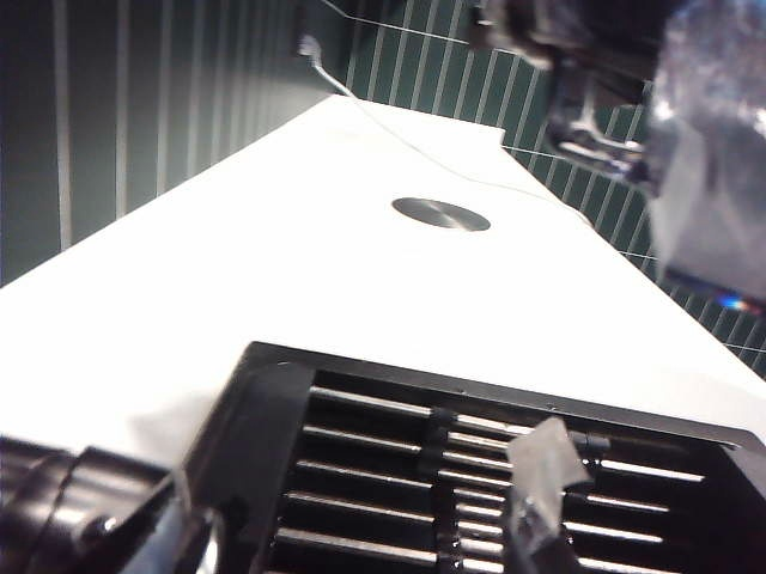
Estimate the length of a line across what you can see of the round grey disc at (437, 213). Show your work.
True size ~ 16.2 cm
Opposite edges: (392, 203), (489, 225)
Size in pixels = sqrt((489 - 392)**2 + (225 - 203)**2) = 99 px
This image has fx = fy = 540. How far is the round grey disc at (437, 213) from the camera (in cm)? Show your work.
Distance from the camera = focal length * true size / size in pixels = 540 * 16.2 / 99 = 88.4 cm
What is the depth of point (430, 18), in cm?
184.5
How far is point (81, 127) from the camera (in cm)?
35.2
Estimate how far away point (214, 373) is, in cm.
36.3
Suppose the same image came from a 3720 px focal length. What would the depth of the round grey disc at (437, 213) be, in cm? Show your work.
Distance from the camera = focal length * true size / size in pixels = 3720 * 16.2 / 99 = 608.7 cm
